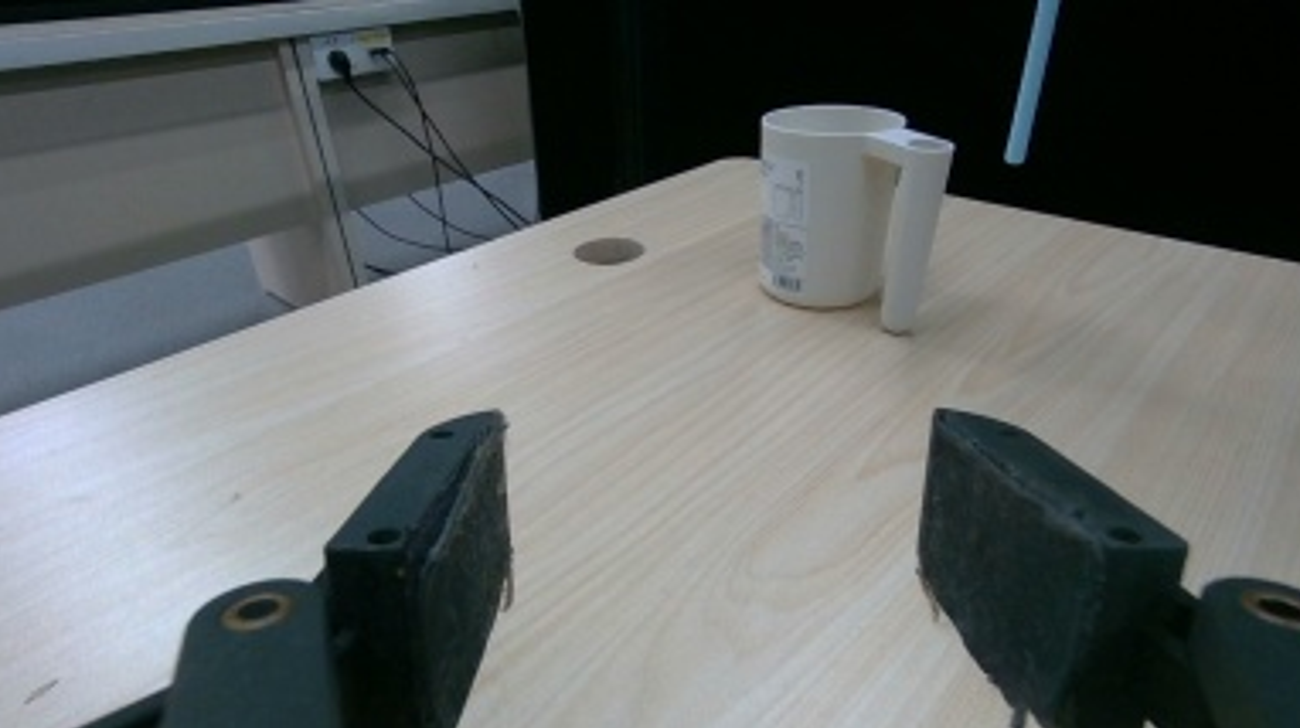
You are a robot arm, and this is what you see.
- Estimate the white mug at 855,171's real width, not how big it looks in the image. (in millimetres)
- 91 millimetres.
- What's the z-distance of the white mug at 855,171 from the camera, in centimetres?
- 36.8 centimetres.
